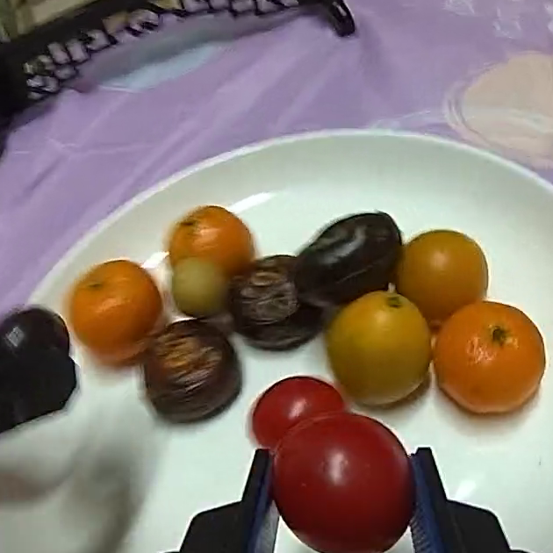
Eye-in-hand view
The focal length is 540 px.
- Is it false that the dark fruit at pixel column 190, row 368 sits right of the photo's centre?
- Yes.
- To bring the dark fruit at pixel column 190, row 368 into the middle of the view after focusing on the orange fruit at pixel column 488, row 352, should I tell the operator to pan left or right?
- Left.
